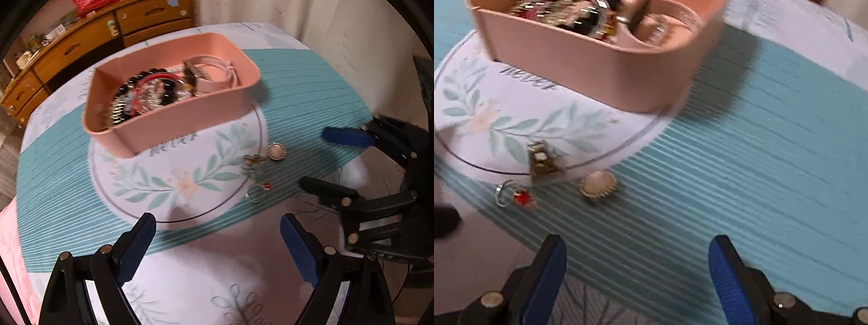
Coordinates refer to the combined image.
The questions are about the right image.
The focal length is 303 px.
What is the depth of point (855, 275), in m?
0.126
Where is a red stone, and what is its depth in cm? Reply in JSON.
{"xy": [517, 196], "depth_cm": 14.5}
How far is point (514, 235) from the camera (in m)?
0.137
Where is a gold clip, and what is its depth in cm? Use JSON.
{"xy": [543, 159], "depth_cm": 15.5}
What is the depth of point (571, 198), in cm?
14.9
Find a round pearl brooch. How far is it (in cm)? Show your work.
Location: (597, 185)
Edge pixels: (580, 194), (615, 176)
Apparent size = sqrt((615 - 580)**2 + (194 - 176)**2) = 39 px
Physical size ~ 1.9 cm
Depth = focal length * physical size / apparent size = 303 * 1.9 / 39 = 14.8 cm
